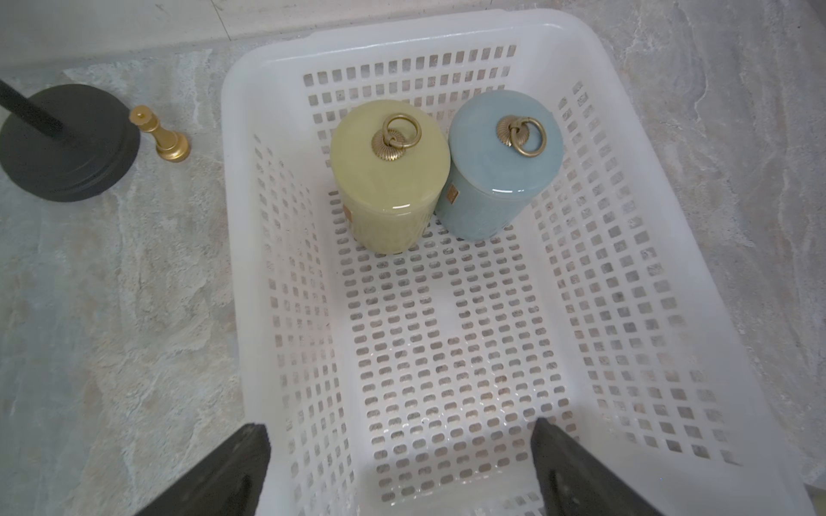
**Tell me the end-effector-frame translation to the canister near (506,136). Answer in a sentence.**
Measured from the fingertips in the gripper's own frame, the canister near (506,136) lies 6.7 cm right, 7.5 cm up and 14.1 cm forward.

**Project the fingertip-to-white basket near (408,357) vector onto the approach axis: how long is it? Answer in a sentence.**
To be level with the white basket near (408,357), the gripper must still advance 12.5 cm.

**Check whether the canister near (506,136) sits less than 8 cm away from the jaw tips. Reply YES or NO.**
NO.

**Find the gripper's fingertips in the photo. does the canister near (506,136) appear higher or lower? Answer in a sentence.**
The canister near (506,136) is higher in the photo.

